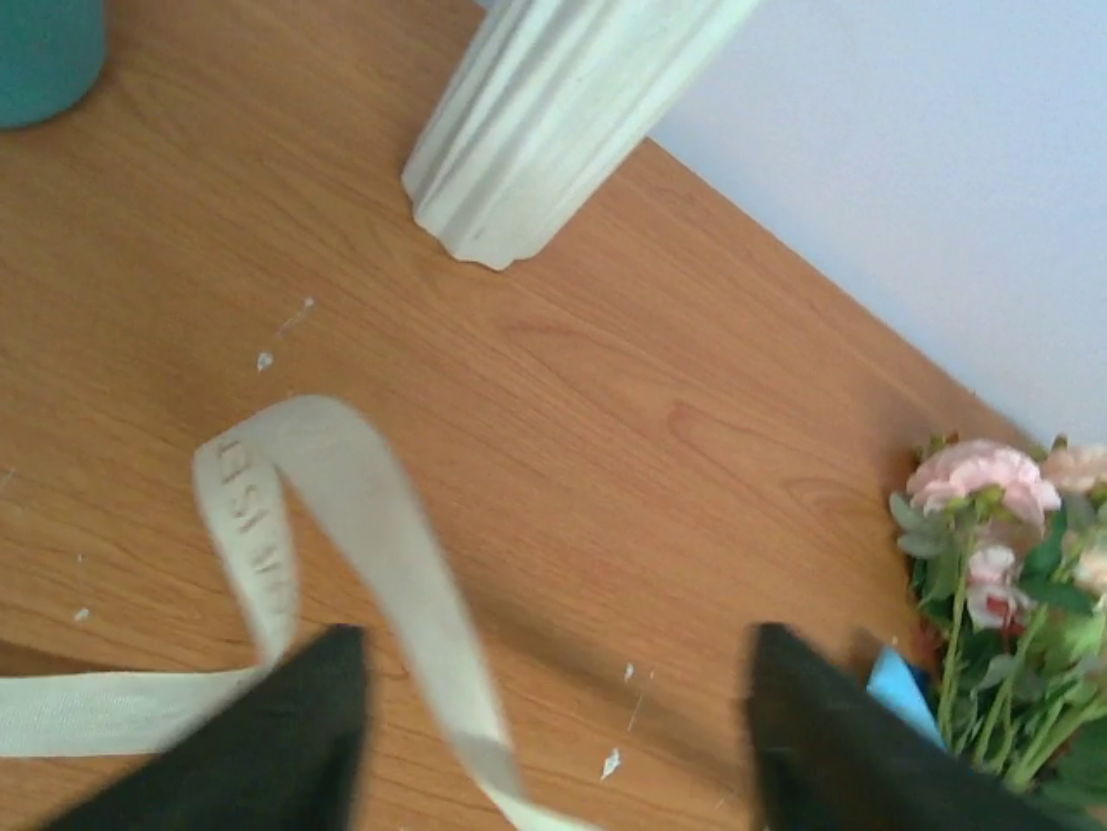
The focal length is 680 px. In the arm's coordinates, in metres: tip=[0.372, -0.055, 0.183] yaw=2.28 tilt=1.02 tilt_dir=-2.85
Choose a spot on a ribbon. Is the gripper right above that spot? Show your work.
Ribbon: pixel (348, 502)
Going straight down, the gripper lands at: (280, 715)
Error right in the image ~ 0.012 m
Error up in the image ~ 0.077 m
Image right, in the arm's axes = (cos(yaw), sin(yaw)) = (cos(2.28), sin(2.28)) = (-0.651, 0.759)
Image up, in the arm's axes = (-sin(yaw), cos(yaw)) = (-0.759, -0.651)
Move = error right * image right + error up * image up = 0.012 * (-0.651, 0.759) + 0.077 * (-0.759, -0.651) = (-0.066, -0.041) m
Target = tip + move = (0.372, -0.055) + (-0.066, -0.041) = (0.306, -0.096) m
Distance to move = sqrt((-0.066)**2 + (-0.041)**2) = 0.078 m
Lined up (within 0.02 m)? 0.078 >= 0.02, so no
